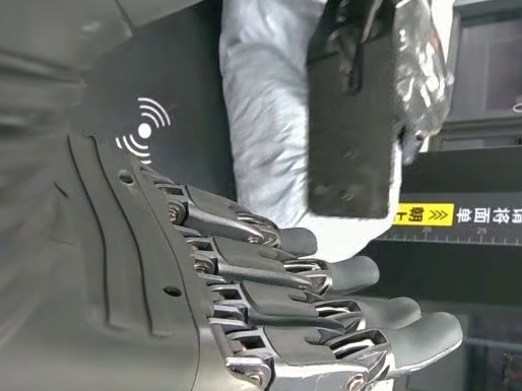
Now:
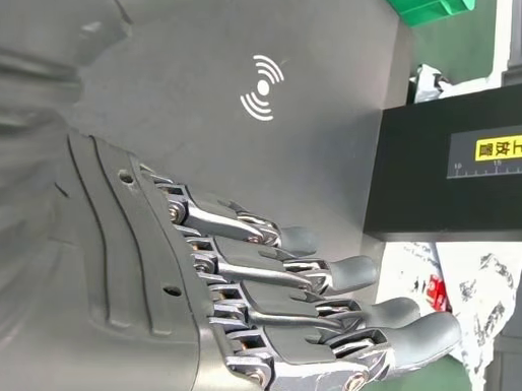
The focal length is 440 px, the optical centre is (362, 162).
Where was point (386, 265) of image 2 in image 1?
hidden
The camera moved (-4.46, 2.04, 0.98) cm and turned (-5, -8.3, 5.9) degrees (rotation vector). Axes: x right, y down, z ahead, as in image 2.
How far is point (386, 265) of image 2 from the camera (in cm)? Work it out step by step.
Match in image 1: hidden, so can't triangulate
Estimated depth ≈ 47.4 cm
